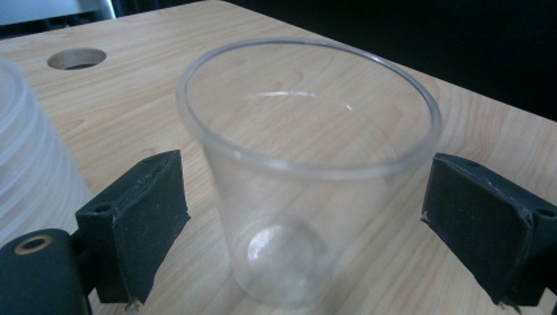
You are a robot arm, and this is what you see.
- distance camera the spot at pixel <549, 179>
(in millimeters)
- Close to 201 mm.
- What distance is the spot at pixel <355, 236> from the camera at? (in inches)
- The depth is 6.0 in.
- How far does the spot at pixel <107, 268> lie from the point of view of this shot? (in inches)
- It's roughly 2.5 in from the lens.
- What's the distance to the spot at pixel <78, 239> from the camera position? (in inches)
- That's 2.4 in.
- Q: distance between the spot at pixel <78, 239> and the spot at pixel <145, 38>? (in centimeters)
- Estimated: 32.4 cm.
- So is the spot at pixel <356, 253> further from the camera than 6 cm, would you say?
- yes
